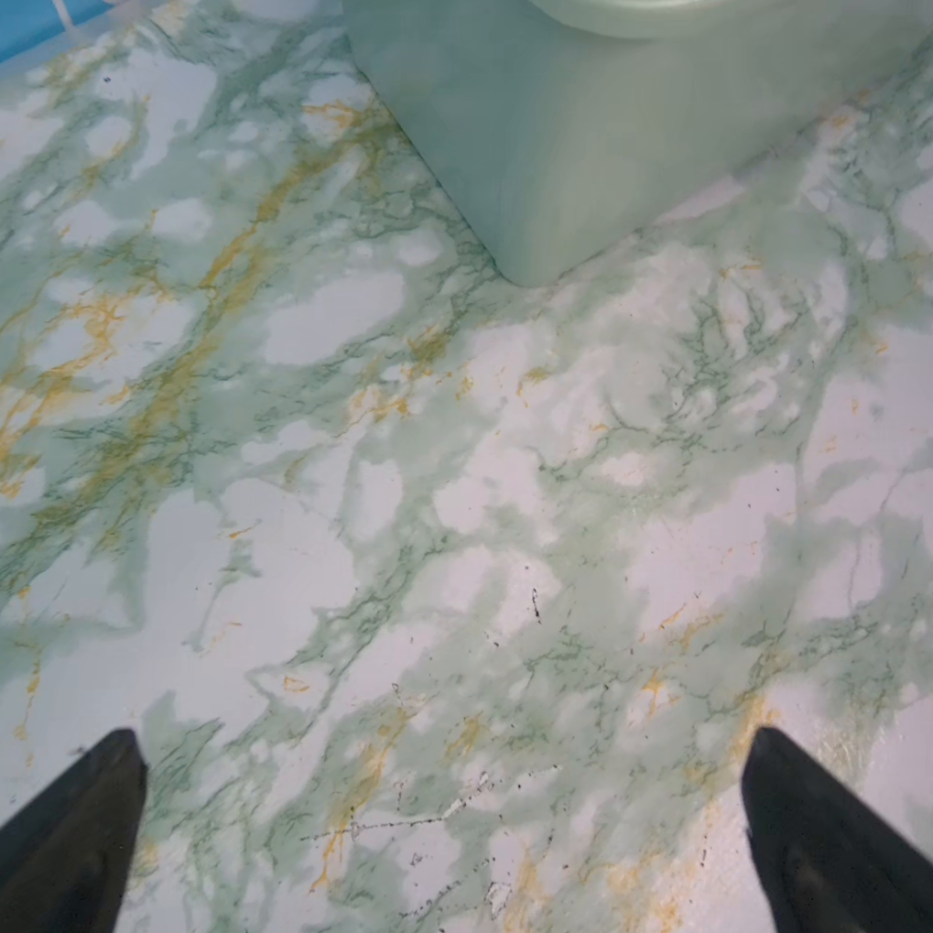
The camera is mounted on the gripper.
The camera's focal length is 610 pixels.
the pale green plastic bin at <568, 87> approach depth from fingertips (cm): 16.6
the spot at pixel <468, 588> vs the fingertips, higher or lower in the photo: higher
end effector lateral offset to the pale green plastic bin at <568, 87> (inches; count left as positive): -1.8
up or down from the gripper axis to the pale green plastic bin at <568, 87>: up
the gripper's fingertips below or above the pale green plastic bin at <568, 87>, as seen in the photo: below
